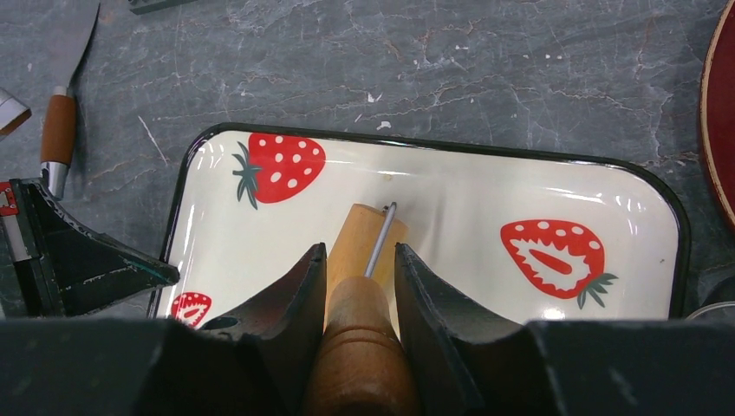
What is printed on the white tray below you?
Red strawberries
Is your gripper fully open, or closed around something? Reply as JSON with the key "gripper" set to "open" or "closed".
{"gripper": "closed"}
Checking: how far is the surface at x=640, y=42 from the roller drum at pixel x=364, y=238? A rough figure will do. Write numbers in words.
two hundred eleven millimetres
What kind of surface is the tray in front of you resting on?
Grey, stone-like surface
